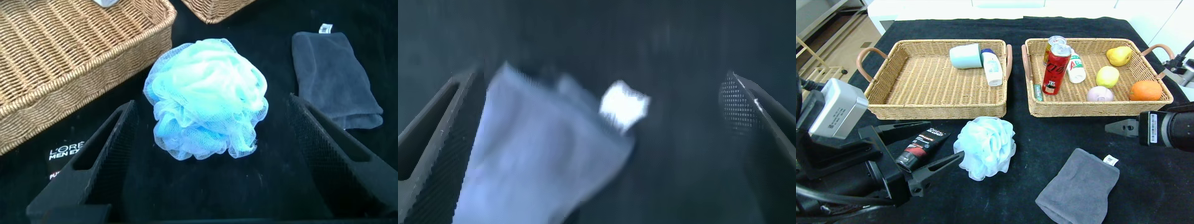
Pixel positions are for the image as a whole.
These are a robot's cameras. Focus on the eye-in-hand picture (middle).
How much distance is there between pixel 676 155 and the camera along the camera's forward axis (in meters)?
0.245

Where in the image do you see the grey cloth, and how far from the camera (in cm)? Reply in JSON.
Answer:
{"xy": [530, 174], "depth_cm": 23.5}

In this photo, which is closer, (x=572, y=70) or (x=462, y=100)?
(x=462, y=100)

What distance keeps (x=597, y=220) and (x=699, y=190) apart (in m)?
0.082

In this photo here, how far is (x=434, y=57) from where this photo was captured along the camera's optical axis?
0.770ft

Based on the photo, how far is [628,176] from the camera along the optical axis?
25.2 cm

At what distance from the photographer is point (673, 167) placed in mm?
248

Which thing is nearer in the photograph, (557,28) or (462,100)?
(462,100)

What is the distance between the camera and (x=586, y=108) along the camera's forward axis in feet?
0.744

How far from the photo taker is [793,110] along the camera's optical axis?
0.754 feet

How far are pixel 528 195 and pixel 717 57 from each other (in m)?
0.164

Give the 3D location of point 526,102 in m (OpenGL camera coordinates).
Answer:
(-0.049, 0.007, -0.225)

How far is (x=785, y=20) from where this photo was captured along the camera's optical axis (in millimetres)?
216

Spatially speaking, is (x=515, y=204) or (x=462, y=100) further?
(x=515, y=204)

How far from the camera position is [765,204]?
0.330ft

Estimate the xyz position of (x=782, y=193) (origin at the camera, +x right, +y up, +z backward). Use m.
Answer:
(0.050, -0.022, -0.092)

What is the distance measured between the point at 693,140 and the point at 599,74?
0.273 feet

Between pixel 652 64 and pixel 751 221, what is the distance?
140mm
